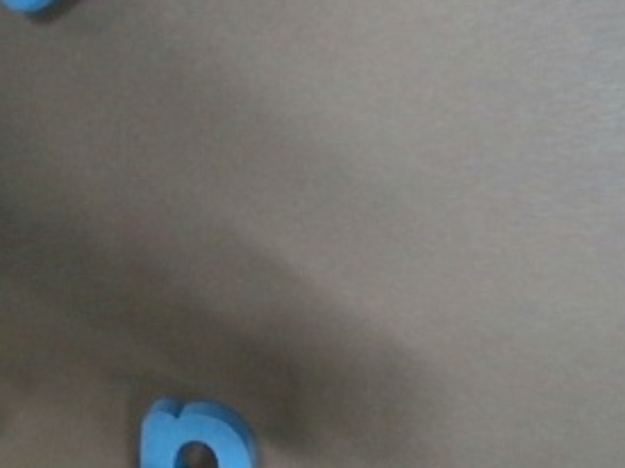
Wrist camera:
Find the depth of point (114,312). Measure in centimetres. 18.9 cm
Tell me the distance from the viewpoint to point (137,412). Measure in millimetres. 193 mm
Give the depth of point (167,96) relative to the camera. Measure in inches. 7.0 in
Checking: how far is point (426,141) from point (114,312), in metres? 0.075 m
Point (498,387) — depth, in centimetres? 18.7 cm
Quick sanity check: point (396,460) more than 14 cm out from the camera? Yes
